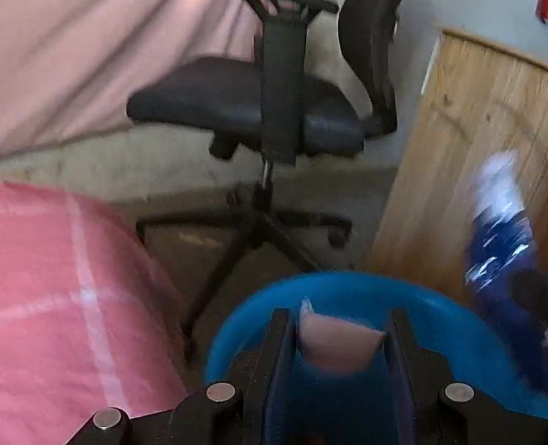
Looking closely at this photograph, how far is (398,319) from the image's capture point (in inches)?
4.25

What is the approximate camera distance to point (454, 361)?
1.021 ft

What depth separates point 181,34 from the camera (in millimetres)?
952

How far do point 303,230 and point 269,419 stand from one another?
1.13 metres

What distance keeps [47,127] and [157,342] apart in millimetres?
964

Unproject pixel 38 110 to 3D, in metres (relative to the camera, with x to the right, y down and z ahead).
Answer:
(-0.658, -0.298, 0.861)

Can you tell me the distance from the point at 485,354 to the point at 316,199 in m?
1.12

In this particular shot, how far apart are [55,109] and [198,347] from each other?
0.73 m

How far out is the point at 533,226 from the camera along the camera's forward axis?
50.0 centimetres

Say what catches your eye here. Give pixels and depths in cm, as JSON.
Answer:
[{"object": "blue foil wrapper", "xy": [498, 233], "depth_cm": 17.2}, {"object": "black office chair", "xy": [273, 104], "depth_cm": 51.7}, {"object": "small white plastic case", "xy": [338, 348], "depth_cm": 11.4}, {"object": "blue bin", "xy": [365, 295], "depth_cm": 33.6}, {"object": "wooden cabinet", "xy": [486, 148], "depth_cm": 55.0}]

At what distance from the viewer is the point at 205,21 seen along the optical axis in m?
0.96

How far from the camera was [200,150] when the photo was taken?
49.45 inches

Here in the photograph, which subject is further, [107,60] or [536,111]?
[107,60]

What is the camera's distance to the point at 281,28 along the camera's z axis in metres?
0.45

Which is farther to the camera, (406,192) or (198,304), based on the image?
(198,304)

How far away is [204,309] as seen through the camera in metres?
0.81

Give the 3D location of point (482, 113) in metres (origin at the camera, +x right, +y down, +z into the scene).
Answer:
(0.341, -0.185, 0.543)

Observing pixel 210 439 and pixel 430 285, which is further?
pixel 430 285
